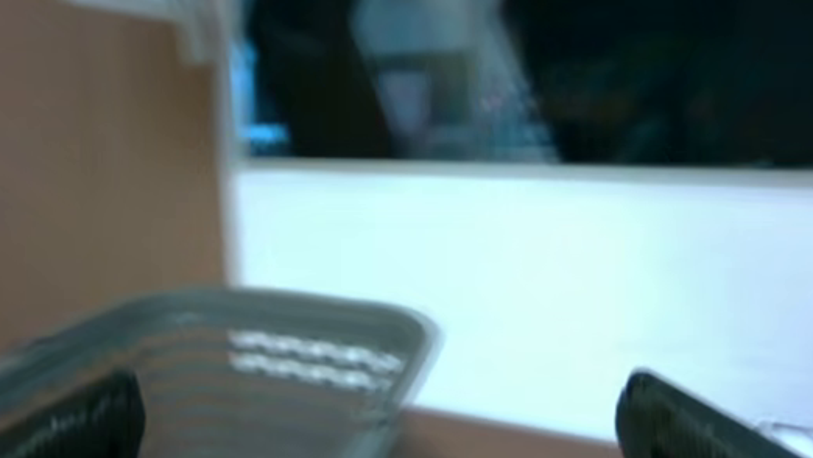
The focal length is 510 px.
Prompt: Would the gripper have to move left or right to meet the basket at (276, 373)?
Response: That's left.

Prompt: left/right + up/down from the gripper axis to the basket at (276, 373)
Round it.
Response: It's 9cm to the left and 26cm down in the gripper's frame.

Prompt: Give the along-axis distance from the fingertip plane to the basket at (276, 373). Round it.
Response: 28cm in the pointing direction.

